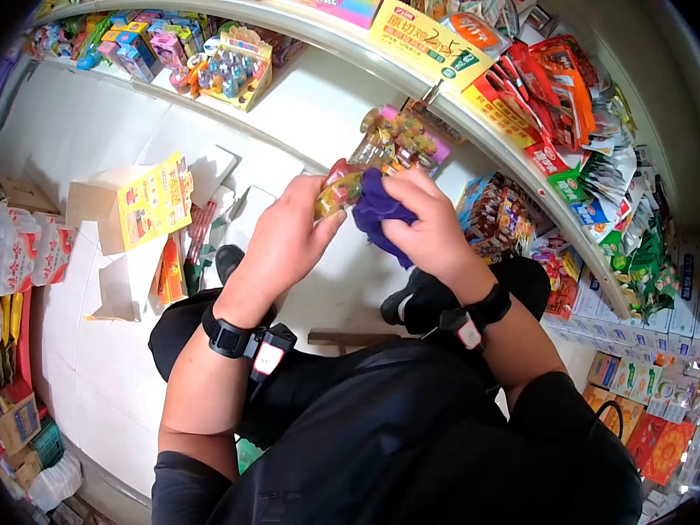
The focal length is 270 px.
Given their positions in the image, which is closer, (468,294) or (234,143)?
(468,294)

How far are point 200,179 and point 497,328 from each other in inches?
33.14

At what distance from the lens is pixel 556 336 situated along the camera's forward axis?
112.0cm

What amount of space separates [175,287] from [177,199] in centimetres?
26.3

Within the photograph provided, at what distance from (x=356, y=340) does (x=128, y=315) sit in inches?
29.27

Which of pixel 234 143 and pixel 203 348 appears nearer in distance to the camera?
pixel 203 348

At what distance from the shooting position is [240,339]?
0.250m

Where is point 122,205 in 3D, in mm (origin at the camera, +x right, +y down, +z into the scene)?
(-737, -187, 626)

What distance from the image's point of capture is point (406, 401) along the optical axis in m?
0.261

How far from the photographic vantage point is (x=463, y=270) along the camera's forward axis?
0.910ft

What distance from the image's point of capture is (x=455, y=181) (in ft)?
2.494

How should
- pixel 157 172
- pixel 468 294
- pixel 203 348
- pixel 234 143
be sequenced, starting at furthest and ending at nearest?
pixel 234 143 → pixel 157 172 → pixel 468 294 → pixel 203 348

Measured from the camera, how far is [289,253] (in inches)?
10.03

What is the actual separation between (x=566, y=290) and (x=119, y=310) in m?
1.517

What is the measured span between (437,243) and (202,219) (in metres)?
0.729

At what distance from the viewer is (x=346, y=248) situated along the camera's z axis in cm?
85.7

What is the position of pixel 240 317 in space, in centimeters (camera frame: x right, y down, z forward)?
(-10.8, 5.4, 24.7)

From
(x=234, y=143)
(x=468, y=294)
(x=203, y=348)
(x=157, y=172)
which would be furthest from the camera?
(x=234, y=143)

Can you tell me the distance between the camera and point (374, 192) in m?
0.271

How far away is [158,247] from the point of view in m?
0.631

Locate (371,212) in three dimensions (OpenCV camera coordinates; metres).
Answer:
(0.023, -0.054, 0.288)

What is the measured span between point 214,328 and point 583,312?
1129 mm

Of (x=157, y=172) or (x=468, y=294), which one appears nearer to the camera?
(x=468, y=294)
